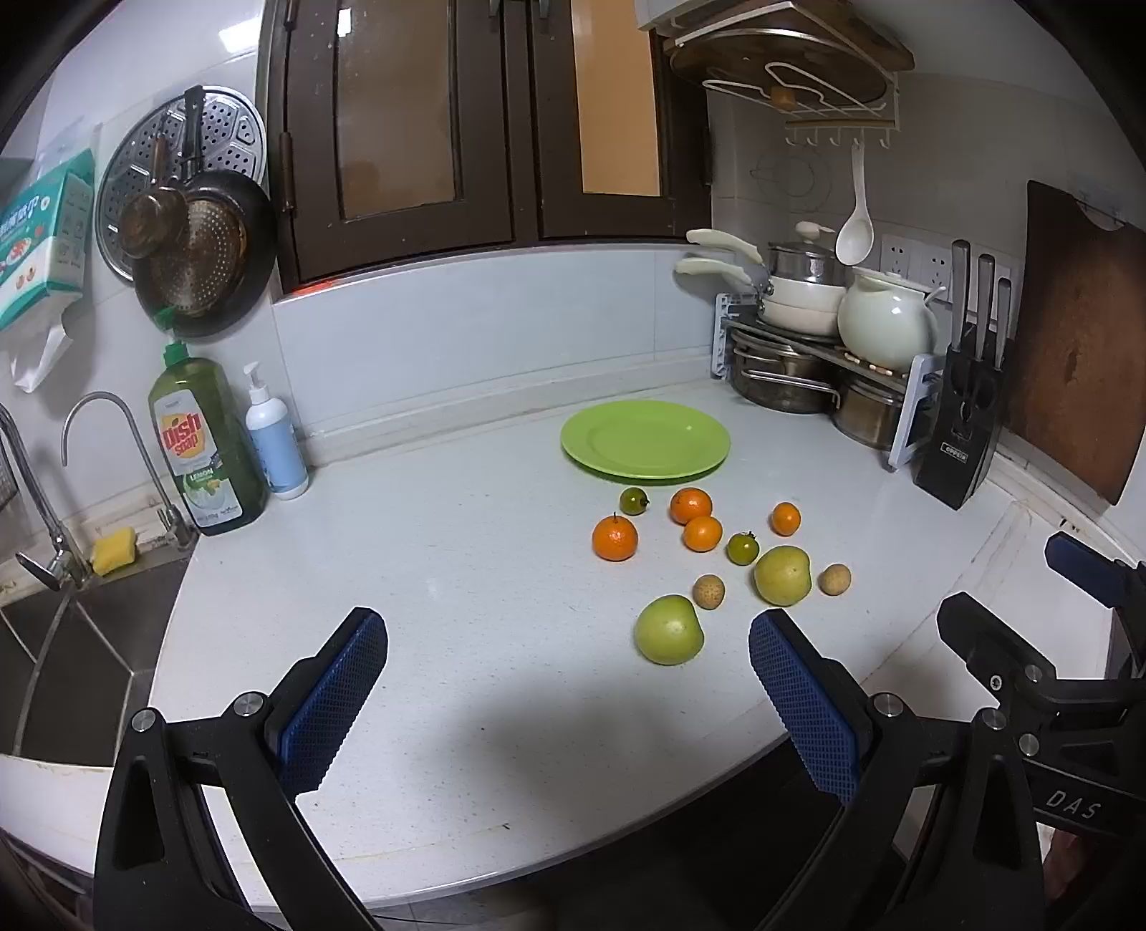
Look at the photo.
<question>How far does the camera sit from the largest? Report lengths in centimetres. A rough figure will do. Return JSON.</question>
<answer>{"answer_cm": 38}</answer>
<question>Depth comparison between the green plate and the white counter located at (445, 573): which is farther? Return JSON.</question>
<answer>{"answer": "green plate"}</answer>
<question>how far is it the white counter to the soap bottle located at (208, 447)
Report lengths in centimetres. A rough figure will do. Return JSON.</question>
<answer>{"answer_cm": 34}</answer>
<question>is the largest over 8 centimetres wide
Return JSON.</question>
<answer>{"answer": false}</answer>
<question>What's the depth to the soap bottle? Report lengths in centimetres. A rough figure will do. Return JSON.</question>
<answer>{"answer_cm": 40}</answer>
